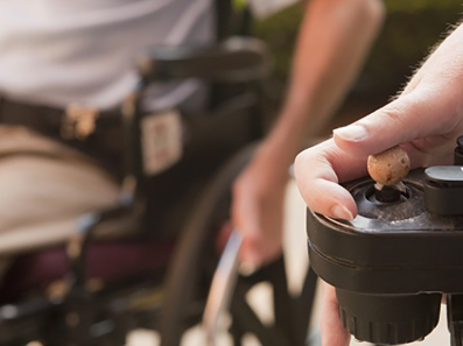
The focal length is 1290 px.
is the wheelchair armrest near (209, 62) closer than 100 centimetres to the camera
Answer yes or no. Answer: no
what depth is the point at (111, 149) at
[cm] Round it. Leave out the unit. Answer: 244
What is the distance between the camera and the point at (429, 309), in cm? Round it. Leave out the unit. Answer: 126
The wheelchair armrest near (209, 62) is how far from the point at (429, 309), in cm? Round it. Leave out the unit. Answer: 114
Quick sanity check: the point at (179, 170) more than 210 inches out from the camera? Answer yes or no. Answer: no
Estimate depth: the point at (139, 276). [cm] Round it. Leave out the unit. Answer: 239
